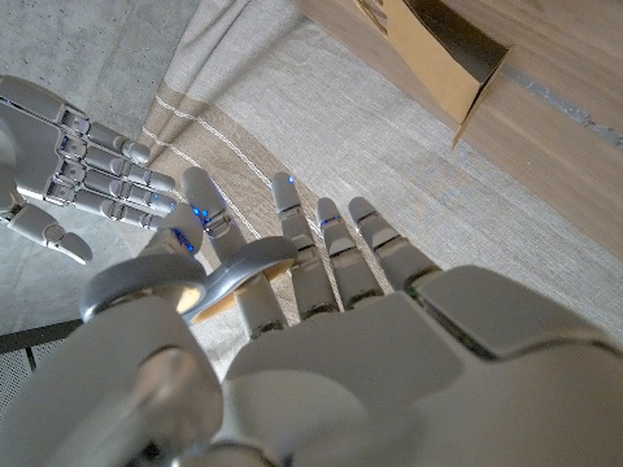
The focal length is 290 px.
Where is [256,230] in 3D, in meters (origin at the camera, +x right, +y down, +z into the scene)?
(-0.138, -0.007, 0.693)

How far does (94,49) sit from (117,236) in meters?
0.684

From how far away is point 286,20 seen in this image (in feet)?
2.223

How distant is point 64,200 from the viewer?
0.251 m

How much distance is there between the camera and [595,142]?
0.264 meters

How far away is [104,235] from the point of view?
1.072 metres

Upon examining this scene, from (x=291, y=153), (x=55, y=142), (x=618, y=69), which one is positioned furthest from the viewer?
(x=291, y=153)

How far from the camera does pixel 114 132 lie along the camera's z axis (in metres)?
0.262

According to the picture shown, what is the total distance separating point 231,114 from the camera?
736mm

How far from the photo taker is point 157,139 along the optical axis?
863mm

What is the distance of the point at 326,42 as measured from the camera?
63.2 centimetres

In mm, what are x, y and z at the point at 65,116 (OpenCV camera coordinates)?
(-228, -100, 246)

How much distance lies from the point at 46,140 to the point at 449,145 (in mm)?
562

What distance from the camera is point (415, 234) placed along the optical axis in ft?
1.785

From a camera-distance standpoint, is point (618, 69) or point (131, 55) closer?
point (618, 69)

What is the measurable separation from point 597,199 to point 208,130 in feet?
2.485

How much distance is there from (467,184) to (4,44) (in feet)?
3.143

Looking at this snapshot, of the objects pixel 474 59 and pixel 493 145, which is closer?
pixel 474 59

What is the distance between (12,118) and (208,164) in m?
0.553

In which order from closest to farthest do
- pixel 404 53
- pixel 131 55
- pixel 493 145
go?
pixel 404 53 < pixel 493 145 < pixel 131 55

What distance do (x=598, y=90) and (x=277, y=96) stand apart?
0.576 m

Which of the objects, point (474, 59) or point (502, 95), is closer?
point (474, 59)

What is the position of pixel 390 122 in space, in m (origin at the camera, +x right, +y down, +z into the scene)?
(0.144, -0.192, 0.573)
